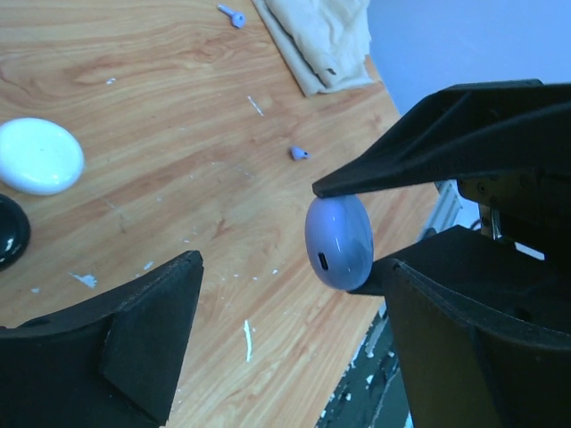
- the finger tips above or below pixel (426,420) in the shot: above
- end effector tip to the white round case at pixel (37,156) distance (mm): 173
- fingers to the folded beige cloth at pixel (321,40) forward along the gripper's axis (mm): 421
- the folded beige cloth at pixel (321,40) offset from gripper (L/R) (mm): 34 to the right
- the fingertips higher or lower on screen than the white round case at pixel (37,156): lower
